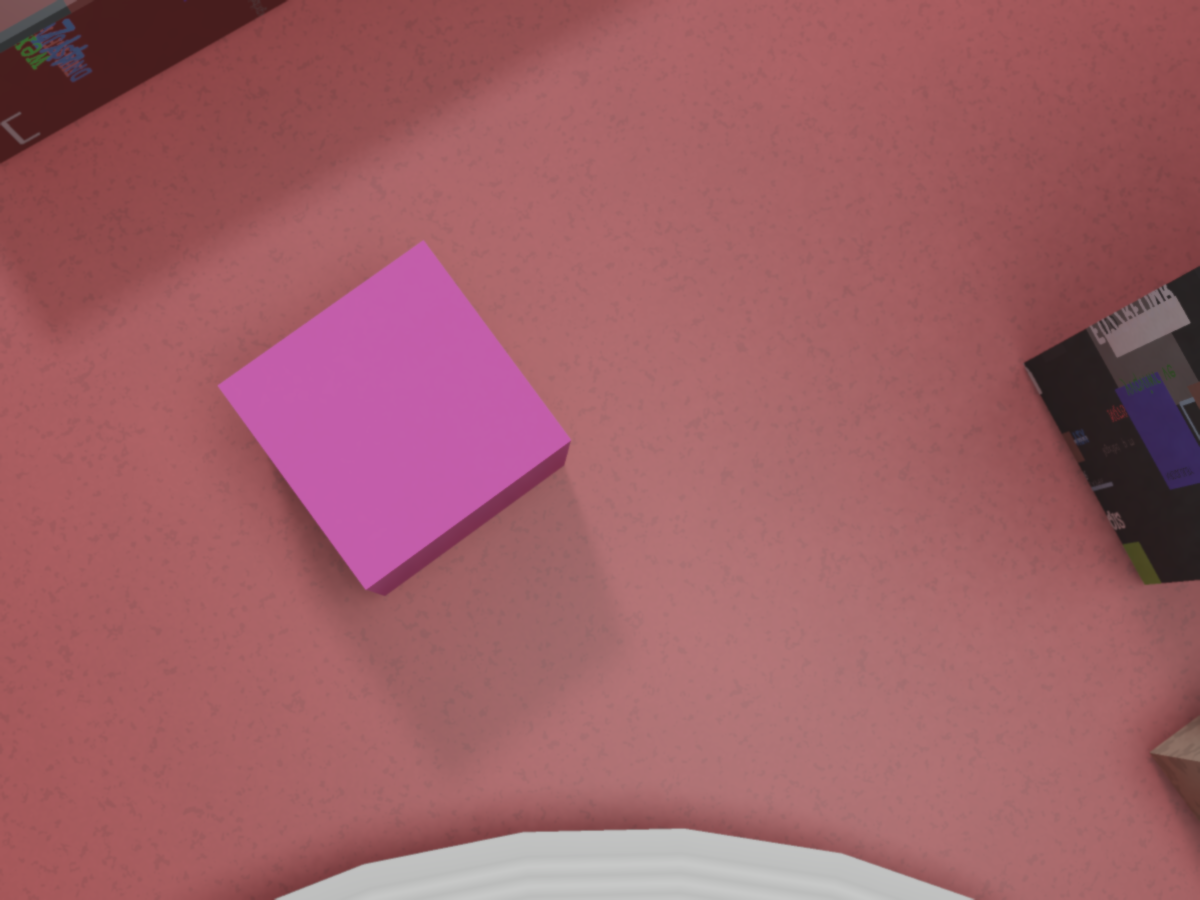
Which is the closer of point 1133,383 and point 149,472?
point 1133,383

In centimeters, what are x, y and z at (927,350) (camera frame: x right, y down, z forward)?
(5.1, -1.5, 26.9)

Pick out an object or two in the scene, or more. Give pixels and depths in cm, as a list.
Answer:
- cube (398,420): 23.1 cm

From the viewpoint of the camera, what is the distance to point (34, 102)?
0.827ft

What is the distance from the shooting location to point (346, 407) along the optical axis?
23.1cm

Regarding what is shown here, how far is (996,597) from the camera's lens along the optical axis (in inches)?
10.45

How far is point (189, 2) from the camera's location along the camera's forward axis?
25.1 cm

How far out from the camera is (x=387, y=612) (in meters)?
0.26

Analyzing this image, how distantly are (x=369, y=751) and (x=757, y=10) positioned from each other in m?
0.13

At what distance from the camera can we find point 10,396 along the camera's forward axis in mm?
262

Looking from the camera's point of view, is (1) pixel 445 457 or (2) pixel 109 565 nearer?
(1) pixel 445 457

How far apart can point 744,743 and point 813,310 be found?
6.7 cm

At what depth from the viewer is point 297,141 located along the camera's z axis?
26.8cm

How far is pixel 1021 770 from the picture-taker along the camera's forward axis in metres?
0.26

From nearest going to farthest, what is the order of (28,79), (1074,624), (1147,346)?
(1147,346)
(28,79)
(1074,624)

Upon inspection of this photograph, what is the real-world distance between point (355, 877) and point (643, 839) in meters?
0.04

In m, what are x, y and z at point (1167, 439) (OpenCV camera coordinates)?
(0.075, -0.001, 0.231)

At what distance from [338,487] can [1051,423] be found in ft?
0.37
